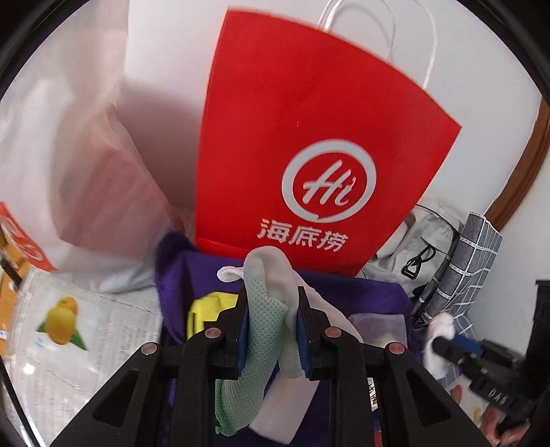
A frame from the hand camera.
Input: Relative to the camera, is point [224, 206] farther off than point [317, 93]? Return a boolean.
Output: True
Input: Calculate the distance from point [408, 335] to point [224, 206]. I need it in mm.
Output: 299 mm
Input: Need depth of point [203, 164] from the camera. I need it in mm.
Output: 159 mm
Input: What's the 3D distance point [351, 403] to point [152, 284] in mm?
Output: 236 mm
